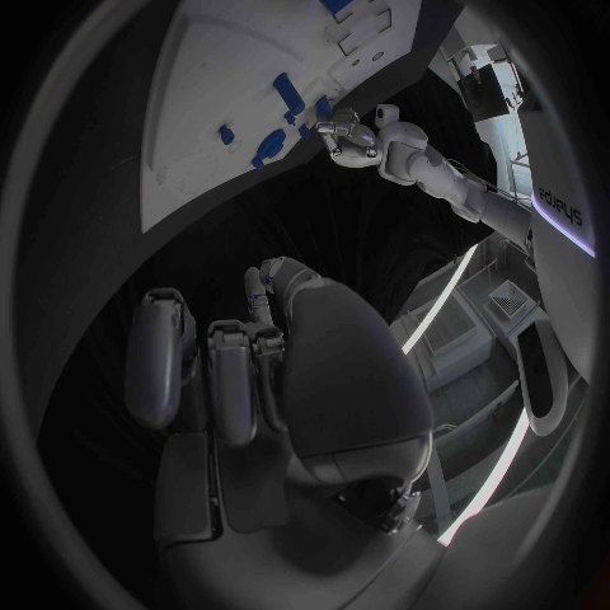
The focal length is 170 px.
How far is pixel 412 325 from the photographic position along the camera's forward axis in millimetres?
2237

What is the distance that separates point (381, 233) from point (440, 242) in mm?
652

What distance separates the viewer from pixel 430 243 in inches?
43.89

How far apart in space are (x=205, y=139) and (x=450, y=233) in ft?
5.670

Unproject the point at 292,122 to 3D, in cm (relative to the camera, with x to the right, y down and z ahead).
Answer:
(-1.3, -24.6, 23.0)

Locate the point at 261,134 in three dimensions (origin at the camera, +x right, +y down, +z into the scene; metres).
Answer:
(-0.064, -0.221, 0.223)

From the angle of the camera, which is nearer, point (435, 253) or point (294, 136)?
point (294, 136)

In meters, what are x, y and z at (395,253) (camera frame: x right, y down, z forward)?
(0.685, -0.287, 1.100)

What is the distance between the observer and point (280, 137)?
26.2 centimetres

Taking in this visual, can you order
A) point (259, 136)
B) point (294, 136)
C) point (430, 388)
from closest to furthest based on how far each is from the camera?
point (259, 136) < point (294, 136) < point (430, 388)

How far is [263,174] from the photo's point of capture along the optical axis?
467 millimetres

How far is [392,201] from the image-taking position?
939mm

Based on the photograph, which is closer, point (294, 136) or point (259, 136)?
point (259, 136)

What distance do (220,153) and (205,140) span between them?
0.077 m

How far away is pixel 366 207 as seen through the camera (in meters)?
0.927

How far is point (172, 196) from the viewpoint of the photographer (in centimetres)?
17.9

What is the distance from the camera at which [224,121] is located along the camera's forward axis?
4.95 inches

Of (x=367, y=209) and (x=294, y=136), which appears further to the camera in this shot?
(x=367, y=209)

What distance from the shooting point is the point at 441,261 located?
1225 millimetres

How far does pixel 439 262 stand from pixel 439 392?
160.4 centimetres

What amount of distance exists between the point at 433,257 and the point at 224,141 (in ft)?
5.296

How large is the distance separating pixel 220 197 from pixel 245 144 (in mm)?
173

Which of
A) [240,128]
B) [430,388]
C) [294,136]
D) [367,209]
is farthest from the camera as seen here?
[430,388]
